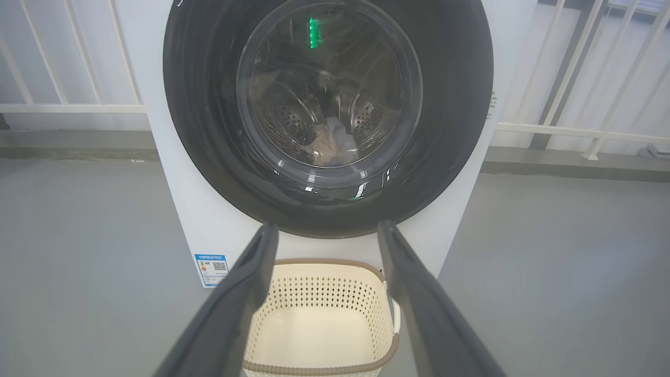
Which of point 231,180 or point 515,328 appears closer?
point 231,180

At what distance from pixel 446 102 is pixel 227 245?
482 millimetres

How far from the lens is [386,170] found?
17.94 inches

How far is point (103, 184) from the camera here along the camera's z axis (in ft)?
2.890

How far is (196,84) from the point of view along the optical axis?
0.351 meters

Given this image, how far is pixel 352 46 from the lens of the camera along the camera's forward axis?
1.232 feet

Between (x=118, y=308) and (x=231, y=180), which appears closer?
(x=231, y=180)

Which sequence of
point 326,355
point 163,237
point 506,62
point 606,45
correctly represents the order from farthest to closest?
point 606,45, point 163,237, point 326,355, point 506,62

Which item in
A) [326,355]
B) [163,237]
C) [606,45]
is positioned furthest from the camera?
[606,45]

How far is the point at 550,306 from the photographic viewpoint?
59.7cm

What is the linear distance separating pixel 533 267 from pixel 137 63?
3.278 feet

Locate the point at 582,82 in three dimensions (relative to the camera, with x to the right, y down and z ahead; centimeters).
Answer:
(105.9, -42.7, 104.6)

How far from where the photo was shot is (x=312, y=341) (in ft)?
1.707

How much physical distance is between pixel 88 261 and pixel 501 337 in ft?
3.289

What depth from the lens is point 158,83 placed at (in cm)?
36.8

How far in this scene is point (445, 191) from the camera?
48.3cm

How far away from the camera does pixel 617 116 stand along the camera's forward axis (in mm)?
1093

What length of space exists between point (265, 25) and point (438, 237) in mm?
496

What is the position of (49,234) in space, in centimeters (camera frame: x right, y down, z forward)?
(-82.0, 15.0, 69.6)

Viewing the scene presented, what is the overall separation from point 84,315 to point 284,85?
64.3cm

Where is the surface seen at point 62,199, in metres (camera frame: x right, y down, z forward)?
(-0.908, 0.057, 0.816)

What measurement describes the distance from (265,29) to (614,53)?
4.636 ft
